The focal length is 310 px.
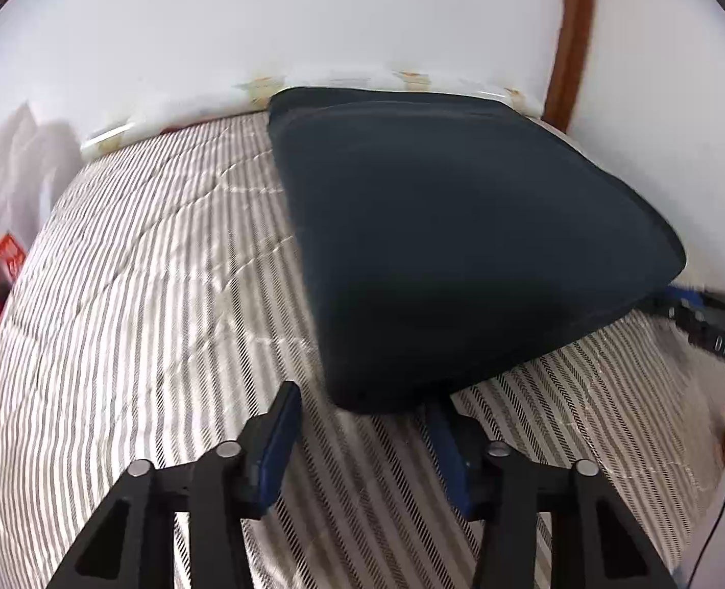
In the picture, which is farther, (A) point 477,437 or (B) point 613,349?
(B) point 613,349

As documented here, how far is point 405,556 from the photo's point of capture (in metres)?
0.087

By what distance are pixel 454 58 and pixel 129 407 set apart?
0.633 m

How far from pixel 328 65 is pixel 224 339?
1.453 feet

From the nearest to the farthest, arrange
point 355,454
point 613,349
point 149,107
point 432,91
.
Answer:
point 355,454, point 613,349, point 149,107, point 432,91

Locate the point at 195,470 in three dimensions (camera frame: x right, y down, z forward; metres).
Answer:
(-0.042, 0.044, 0.063)

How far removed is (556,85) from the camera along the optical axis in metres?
0.489

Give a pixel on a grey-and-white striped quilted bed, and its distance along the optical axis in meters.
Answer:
[137,287], 0.164 meters

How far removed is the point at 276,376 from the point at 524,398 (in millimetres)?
118

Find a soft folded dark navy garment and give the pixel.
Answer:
(448,240)

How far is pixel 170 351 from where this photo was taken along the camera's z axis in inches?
5.43

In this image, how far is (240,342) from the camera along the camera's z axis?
5.71 inches

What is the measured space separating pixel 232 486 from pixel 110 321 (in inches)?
5.92

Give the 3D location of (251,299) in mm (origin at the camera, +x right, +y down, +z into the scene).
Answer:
(-59, 2, 162)

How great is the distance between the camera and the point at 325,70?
390mm

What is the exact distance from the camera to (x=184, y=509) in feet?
0.195

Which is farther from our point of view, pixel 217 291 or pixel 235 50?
pixel 235 50

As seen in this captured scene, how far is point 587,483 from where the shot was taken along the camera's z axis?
53 mm

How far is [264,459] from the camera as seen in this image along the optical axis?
72mm
